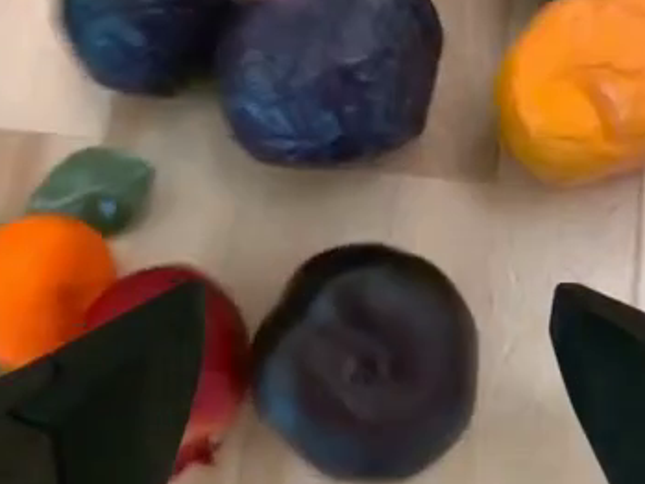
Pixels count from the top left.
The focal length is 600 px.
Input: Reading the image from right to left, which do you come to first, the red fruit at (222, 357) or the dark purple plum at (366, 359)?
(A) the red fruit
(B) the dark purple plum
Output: B
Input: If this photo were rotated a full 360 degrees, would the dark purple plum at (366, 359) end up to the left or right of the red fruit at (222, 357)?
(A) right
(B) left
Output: A
